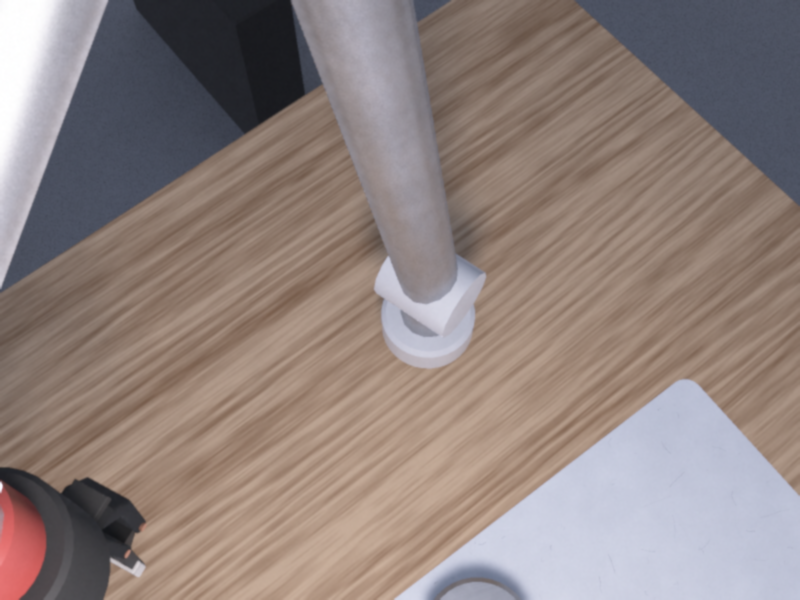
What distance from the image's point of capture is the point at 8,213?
0.802 feet

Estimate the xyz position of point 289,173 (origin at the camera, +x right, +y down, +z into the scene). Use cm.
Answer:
(-10.5, -12.0, 93.2)

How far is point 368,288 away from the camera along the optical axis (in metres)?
0.885

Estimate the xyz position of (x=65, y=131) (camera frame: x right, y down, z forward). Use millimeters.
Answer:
(-696, -351, 2045)

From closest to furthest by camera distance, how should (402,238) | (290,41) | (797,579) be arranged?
(402,238), (797,579), (290,41)

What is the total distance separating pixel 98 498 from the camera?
0.460m

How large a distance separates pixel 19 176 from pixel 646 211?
750 mm

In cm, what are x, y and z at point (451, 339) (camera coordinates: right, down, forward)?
(4.3, 3.3, 82.8)

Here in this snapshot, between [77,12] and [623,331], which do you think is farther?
[623,331]

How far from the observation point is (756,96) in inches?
81.80

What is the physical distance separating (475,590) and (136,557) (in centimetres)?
30.5

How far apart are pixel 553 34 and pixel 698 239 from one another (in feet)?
0.858

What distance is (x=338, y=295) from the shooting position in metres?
0.882

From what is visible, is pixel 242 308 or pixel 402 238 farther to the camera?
pixel 242 308

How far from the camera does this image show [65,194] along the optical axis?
1985 millimetres

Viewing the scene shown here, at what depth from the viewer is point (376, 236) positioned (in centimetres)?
90.6

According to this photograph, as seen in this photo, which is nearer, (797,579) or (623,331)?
(797,579)

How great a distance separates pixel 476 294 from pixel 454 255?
0.290ft

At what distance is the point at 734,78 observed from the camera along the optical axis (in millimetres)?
2096

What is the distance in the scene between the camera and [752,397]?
0.844 m

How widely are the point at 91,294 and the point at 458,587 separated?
1.360ft

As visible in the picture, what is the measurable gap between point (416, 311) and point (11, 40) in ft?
1.837

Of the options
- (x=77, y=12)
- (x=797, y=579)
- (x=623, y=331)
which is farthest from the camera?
(x=623, y=331)
